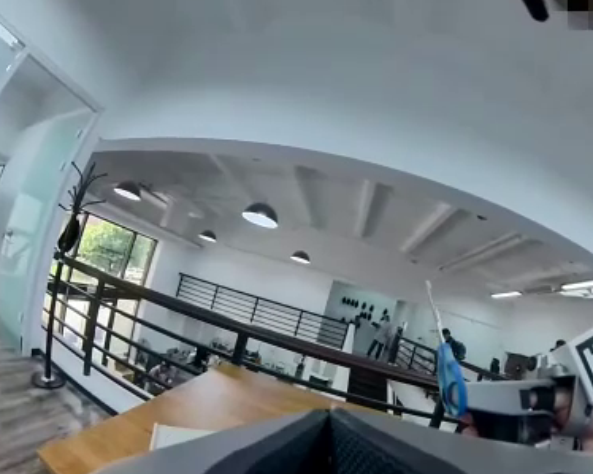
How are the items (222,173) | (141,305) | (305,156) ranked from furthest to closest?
(141,305), (222,173), (305,156)

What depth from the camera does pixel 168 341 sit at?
766.0 cm

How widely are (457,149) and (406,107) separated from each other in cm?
48.1

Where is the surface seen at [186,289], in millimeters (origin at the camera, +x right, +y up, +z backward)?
(-4052, -1751, -8351)

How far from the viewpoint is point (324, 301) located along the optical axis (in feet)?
24.520

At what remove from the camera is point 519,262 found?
4.430 meters

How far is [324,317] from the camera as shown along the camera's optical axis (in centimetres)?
728.0

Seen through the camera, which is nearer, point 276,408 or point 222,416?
point 222,416

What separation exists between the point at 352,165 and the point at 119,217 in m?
6.024

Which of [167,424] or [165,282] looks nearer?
[167,424]

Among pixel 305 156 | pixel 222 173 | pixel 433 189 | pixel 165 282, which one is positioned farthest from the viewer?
pixel 165 282

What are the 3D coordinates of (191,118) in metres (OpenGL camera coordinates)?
(-0.860, 0.994, -1.919)

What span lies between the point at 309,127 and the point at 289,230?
249.46 inches

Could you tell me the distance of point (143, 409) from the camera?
1.813ft

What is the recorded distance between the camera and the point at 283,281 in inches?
310.16

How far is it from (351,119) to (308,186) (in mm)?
3919

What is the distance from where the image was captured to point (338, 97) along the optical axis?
1.727m

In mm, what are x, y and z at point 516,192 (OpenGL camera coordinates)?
(1486, 406, -1299)

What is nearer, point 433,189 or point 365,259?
point 433,189

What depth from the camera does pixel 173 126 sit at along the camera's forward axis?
6.332 ft

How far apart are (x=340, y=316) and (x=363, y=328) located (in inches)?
36.35

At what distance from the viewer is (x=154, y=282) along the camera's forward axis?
23.870 ft

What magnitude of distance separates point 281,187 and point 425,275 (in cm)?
511.8
